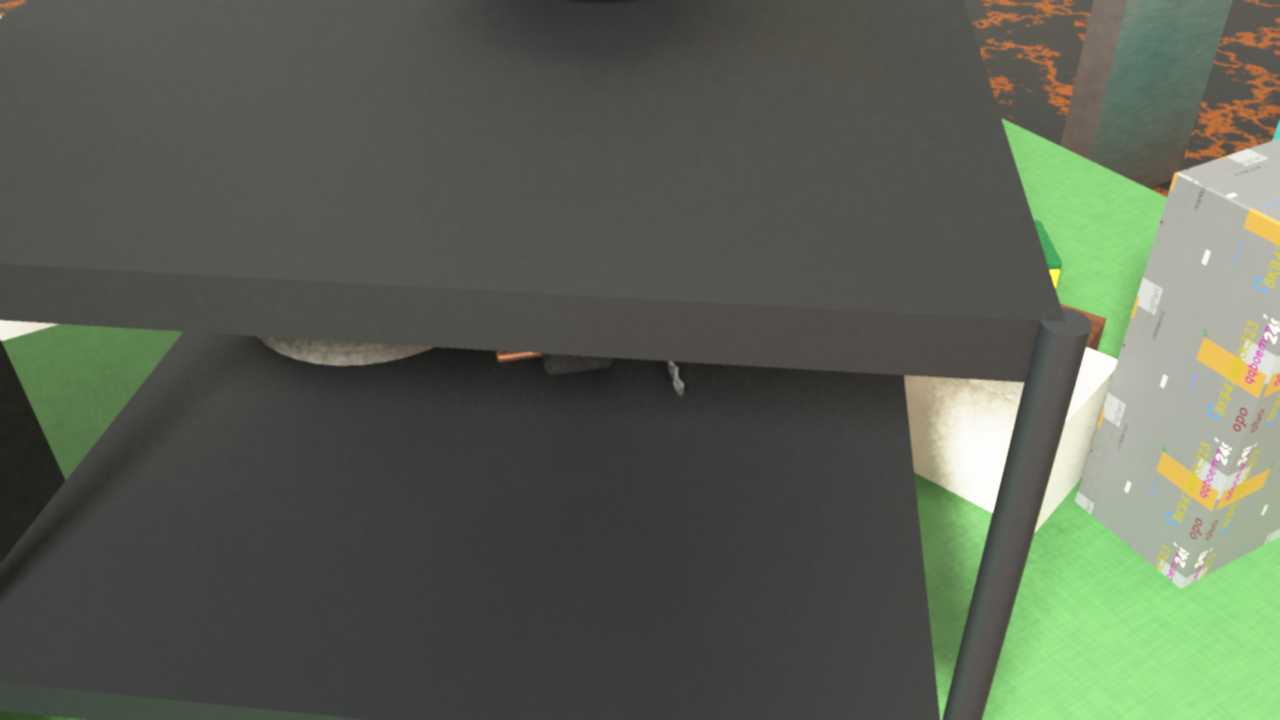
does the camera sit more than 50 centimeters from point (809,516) no
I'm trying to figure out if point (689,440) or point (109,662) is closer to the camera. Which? point (109,662)
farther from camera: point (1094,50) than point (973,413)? yes
